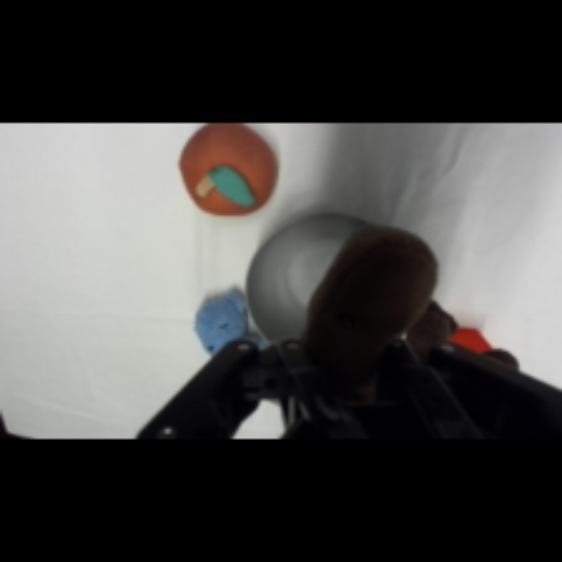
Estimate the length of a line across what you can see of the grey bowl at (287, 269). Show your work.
True size ≈ 15.0 cm
Opposite edges: (259, 327), (326, 213)
Size in pixels = sqrt((326 - 259)^2 + (327 - 213)^2) = 132 px
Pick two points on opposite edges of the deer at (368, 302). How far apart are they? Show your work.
True size ≈ 3.5 cm
Opposite edges: (327, 275), (406, 328)
Size in pixels = sqrt((406 - 327)^2 + (328 - 275)^2) = 95 px
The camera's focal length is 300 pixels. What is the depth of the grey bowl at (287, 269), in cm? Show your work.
Depth = focal length * true size / size in pixels = 300 * 15.0 / 132 = 34.1 cm
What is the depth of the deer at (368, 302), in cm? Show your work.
Depth = focal length * true size / size in pixels = 300 * 3.5 / 95 = 11.1 cm
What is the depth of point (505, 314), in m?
0.349
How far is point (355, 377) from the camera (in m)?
0.121
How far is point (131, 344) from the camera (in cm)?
45.6
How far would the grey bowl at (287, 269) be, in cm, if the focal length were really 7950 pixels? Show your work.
Depth = focal length * true size / size in pixels = 7950 * 15.0 / 132 = 903.4 cm
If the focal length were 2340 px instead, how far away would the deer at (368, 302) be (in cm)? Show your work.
Depth = focal length * true size / size in pixels = 2340 * 3.5 / 95 = 86.2 cm
